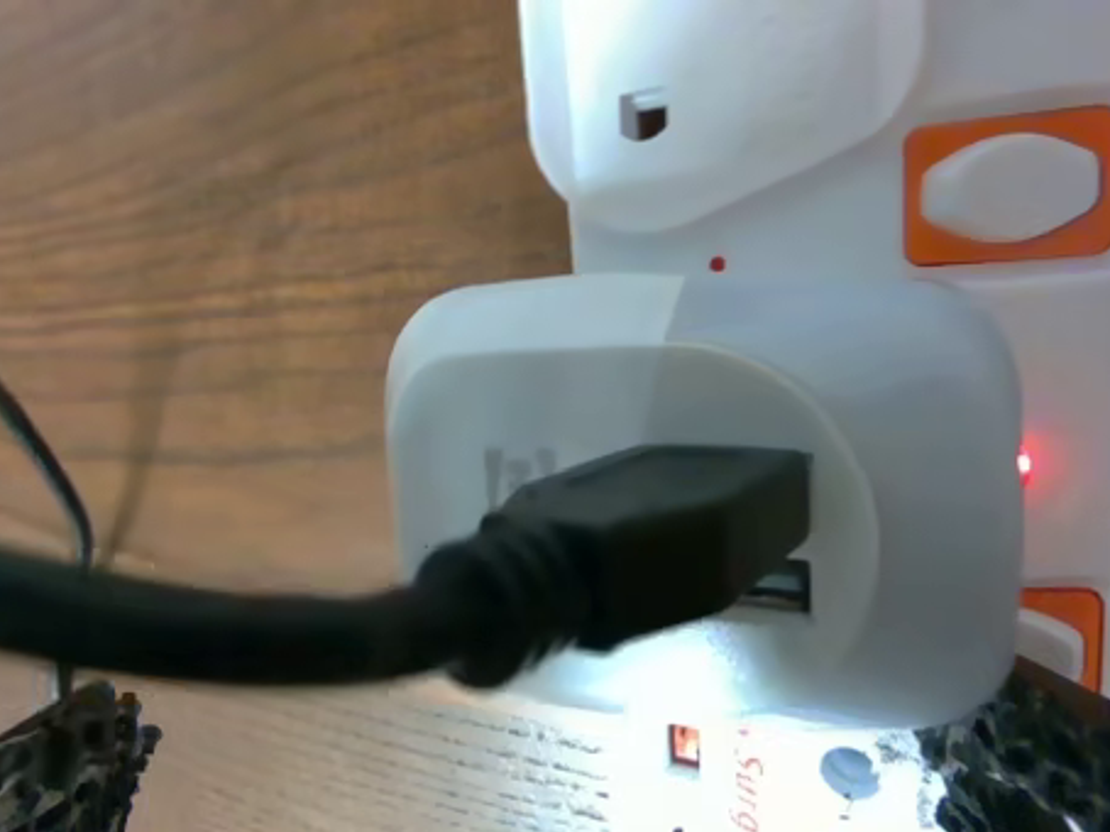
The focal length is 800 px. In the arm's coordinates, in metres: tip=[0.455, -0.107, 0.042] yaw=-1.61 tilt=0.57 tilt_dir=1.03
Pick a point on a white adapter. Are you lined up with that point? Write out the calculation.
White adapter: at (702, 368)
Where the gripper would land: (651, 587)
Error right in the picture ≈ 0.024 m
Error up in the picture ≈ 0.045 m
Picture right, in the arm's axes = (cos(yaw), sin(yaw)) = (cos(-1.61), sin(-1.61)) = (-0.039, -0.999)
Picture up, in the arm's axes = (-sin(yaw), cos(yaw)) = (0.999, -0.039)
Move = error right × picture right + error up × picture up = 0.024 × (-0.039, -0.999) + 0.045 × (0.999, -0.039) = (0.044, -0.026) m
New position = tip + move = (0.455, -0.107) + (0.044, -0.026) = (0.499, -0.133) m
Length of the move = √(0.044² + (-0.026)²) = 0.051 m
Lined up (within 0.02 m)? 0.051 ≥ 0.02, so no
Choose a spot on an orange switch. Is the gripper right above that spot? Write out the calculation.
Orange switch: at (1008, 182)
Where the gripper would land: (651, 587)
Error right in the picture ≈ 0.047 m
Error up in the picture ≈ 0.064 m
Picture right, in the arm's axes = (cos(yaw), sin(yaw)) = (cos(-1.61), sin(-1.61)) = (-0.039, -0.999)
Picture up, in the arm's axes = (-sin(yaw), cos(yaw)) = (0.999, -0.039)
Move = error right × picture right + error up × picture up = 0.047 × (-0.039, -0.999) + 0.064 × (0.999, -0.039) = (0.062, -0.049) m
New position = tip + move = (0.455, -0.107) + (0.062, -0.049) = (0.517, -0.156) m
Length of the move = √(0.062² + (-0.049)²) = 0.079 m
Lined up (within 0.02 m)? 0.079 ≥ 0.02, so no
